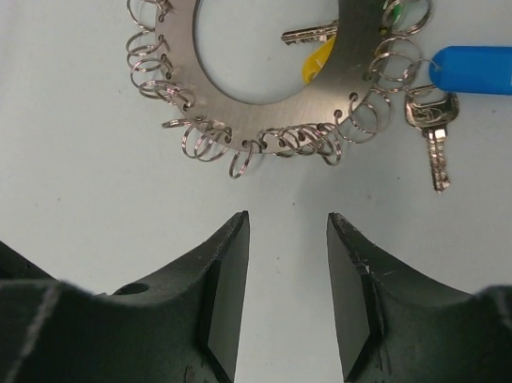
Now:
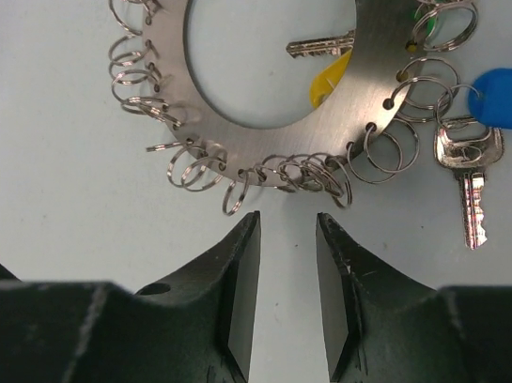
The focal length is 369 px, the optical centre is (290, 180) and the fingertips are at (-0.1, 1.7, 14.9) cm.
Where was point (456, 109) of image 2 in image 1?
[420, 79]
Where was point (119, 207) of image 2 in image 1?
[133, 184]
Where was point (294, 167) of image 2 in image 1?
[290, 136]
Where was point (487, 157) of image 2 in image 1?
[446, 116]
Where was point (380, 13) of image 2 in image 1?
[357, 5]
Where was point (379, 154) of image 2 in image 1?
[360, 118]
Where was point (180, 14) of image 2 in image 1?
[189, 13]
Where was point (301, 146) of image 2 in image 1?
[296, 116]
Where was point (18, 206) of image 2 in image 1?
[32, 191]
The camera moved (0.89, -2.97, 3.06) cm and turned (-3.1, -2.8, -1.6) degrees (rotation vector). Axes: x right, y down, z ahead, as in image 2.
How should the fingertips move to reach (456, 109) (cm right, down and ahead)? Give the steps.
In image 1: (420, 79)
Lens distortion: small
With the camera's turn undone = (420, 79) rotated by (3.1, 2.8, 1.6) degrees = (446, 59)
Disparity in y = 59 - 109 = -50 px
Pixels from centre = 59 - 180 = -121 px
Depth = (focal length * move down - pixels from centre * move ahead) / disparity = (369 * (-2.97) - (-121) * 3.06) / (-50) = (-1095.93 - (-370.26)) / (-50) = -725.67 / (-50) = 14.5 cm
Right of the camera = (x - centre x) * depth / focal length = (456 - 290) * 14.5 / 369 = 6.5 cm
Down from the camera = (y - centre y) * depth / focal length = (109 - 180) * 14.5 / 369 = -2.8 cm
From the fingertips = (right, down, depth) - fingertips = (6.5, -2.8, 14.5) - (-0.1, 1.7, 14.9) = (6.6, -4.5, -0.4) cm
Between the fingers? no
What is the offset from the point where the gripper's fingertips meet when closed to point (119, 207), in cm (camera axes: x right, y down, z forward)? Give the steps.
In image 1: (133, 184)
Lens distortion: small
With the camera's turn undone = (133, 184) rotated by (3.1, 2.8, 1.6) degrees = (154, 160)
Disparity in y = 160 - 207 = -47 px
Pixels from centre = 160 - 180 = -20 px
Depth = (focal length * move down - pixels from centre * move ahead) / disparity = (369 * (-2.97) - (-20) * 3.06) / (-47) = (-1095.93 - (-61.2)) / (-47) = -1034.73 / (-47) = 22.0 cm
Right of the camera = (x - centre x) * depth / focal length = (119 - 290) * 22.0 / 369 = -10.2 cm
Down from the camera = (y - centre y) * depth / focal length = (207 - 180) * 22.0 / 369 = 1.6 cm
From the fingertips = (right, down, depth) - fingertips = (-10.2, 1.6, 22.0) - (-0.1, 1.7, 14.9) = (-10.1, -0.1, 7.1) cm
Between the fingers? no
